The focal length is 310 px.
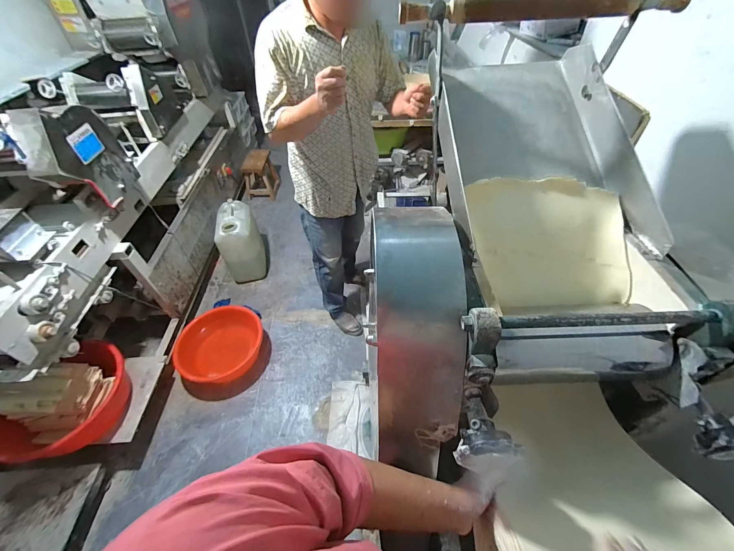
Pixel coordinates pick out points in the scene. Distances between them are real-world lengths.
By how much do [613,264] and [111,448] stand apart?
5.839ft

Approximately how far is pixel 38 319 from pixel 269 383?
2.800ft

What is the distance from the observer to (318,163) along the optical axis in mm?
1133

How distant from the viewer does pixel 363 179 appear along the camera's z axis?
4.123ft

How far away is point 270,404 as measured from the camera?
1.437 m

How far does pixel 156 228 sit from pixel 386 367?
2015 mm

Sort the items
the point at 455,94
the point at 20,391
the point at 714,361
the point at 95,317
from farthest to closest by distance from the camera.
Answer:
the point at 95,317 → the point at 20,391 → the point at 455,94 → the point at 714,361

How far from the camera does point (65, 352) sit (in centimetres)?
102.4

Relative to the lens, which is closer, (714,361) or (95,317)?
(714,361)

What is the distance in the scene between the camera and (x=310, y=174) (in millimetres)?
1172

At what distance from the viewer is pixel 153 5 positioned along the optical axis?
1.583m

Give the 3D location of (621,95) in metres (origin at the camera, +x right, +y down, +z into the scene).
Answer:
(0.678, -0.478, 0.839)

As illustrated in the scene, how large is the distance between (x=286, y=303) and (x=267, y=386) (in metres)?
0.469

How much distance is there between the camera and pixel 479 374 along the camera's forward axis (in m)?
0.401

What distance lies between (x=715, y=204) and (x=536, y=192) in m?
0.421

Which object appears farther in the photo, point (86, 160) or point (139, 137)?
point (139, 137)

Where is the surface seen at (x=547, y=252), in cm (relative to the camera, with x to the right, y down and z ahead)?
(31.2, -4.0, 54.3)

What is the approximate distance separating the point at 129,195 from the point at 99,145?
8.55 inches

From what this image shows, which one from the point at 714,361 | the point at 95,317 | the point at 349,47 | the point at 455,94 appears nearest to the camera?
the point at 714,361

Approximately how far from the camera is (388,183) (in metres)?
2.370

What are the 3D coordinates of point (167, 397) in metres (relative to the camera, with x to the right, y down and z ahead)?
(-0.916, 0.563, 1.445)

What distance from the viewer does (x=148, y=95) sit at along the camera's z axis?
4.810 feet
